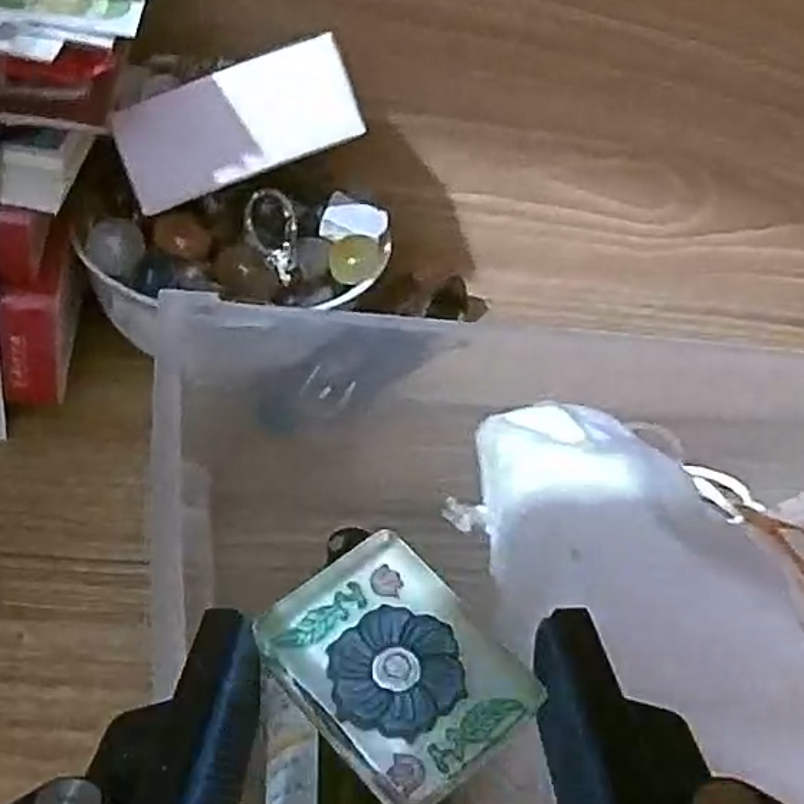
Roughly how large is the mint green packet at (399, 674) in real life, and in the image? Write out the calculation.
Actual size ≈ 3.5 cm
Edges: (314, 578), (478, 763)
Size in the image = √((478 - 314)² + (763 - 578)²) = 247 px
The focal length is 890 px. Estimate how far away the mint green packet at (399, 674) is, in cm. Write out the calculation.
Distance from the camera = focal length · actual size / size in the image = 890 · 3.5 / 247 = 12.6 cm
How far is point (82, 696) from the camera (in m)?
0.21
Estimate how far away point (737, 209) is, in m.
0.39
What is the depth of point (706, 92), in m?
0.34
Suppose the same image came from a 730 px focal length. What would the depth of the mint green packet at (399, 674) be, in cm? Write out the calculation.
Distance from the camera = focal length · actual size / size in the image = 730 · 3.5 / 247 = 10.3 cm
